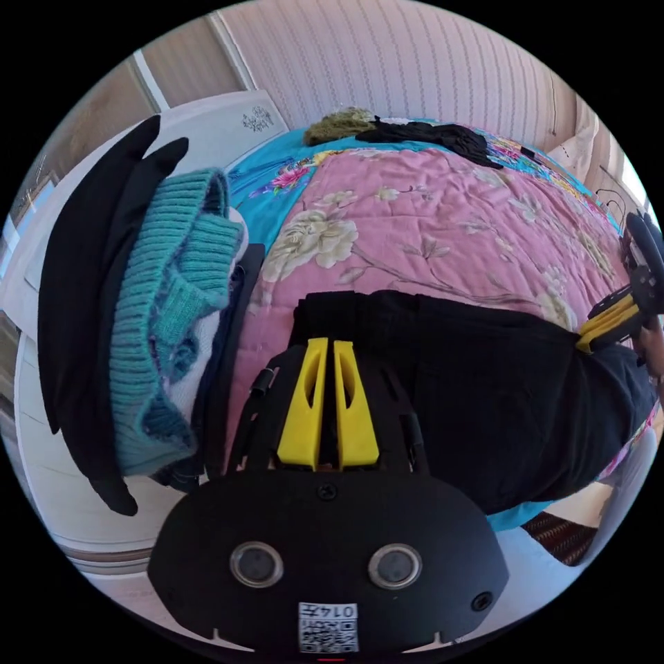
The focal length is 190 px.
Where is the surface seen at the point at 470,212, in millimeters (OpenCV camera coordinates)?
(253, -237, 265)

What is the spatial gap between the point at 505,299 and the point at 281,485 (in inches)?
11.39

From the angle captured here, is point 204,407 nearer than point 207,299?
No

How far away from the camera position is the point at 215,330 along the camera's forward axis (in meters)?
0.19

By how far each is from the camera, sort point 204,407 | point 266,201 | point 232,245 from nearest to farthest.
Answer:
point 232,245 < point 204,407 < point 266,201

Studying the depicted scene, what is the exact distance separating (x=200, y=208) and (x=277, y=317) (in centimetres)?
15.4

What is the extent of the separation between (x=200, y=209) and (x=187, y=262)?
0.05 metres

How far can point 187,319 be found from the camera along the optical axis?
109mm

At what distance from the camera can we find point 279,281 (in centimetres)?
27.0

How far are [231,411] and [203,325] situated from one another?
112mm

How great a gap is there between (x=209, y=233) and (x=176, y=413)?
14.4 centimetres

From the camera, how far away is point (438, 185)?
0.32 meters

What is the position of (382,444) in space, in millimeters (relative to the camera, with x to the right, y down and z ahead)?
(17, 38, 64)

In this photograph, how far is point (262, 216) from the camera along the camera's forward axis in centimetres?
41.1

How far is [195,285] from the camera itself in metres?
0.12

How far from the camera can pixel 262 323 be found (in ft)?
0.81

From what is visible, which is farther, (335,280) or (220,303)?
(335,280)

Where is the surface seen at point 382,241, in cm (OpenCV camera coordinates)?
(7.1, -14.8, 26.9)

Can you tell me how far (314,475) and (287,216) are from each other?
0.46m

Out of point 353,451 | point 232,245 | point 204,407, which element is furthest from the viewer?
point 204,407

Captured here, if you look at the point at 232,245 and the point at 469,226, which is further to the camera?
the point at 469,226

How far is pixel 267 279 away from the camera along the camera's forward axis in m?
0.28

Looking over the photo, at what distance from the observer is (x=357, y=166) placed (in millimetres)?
421
